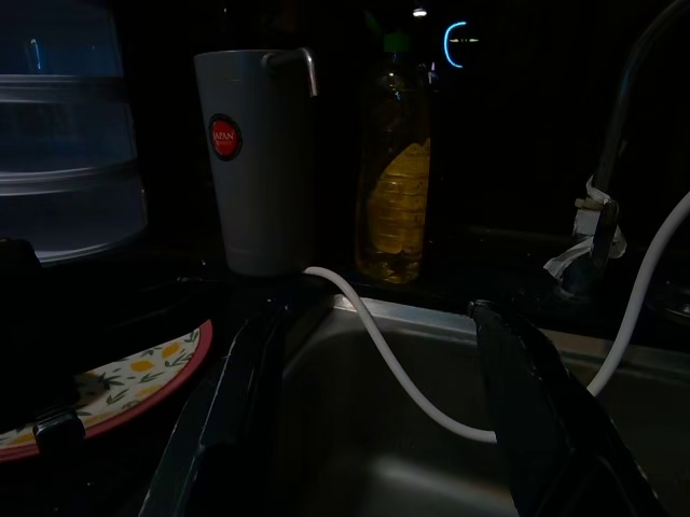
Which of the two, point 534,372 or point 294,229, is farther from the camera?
point 294,229

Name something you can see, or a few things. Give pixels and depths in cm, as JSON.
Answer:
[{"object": "hose", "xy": [395, 365], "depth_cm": 44.3}]

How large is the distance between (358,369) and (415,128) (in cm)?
25.8

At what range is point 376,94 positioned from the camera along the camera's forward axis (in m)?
0.446

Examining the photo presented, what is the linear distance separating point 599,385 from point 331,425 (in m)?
0.264

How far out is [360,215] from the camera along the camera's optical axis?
1.684 ft

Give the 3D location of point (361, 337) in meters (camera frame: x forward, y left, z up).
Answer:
(0.463, -0.019, -0.092)

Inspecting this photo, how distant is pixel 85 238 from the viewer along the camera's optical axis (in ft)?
1.832

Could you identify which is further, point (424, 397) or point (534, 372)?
point (424, 397)

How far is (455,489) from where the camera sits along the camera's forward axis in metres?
0.475

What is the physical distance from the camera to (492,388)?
9.5 centimetres

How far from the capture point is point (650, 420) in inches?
15.83

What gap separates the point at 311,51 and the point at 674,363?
0.420m

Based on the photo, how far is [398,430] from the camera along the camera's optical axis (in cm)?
47.9

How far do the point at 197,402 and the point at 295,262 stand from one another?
17.05 inches

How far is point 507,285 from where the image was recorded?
0.489 meters

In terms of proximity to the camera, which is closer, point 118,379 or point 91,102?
point 118,379

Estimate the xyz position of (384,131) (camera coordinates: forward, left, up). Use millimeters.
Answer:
(457, -42, 125)
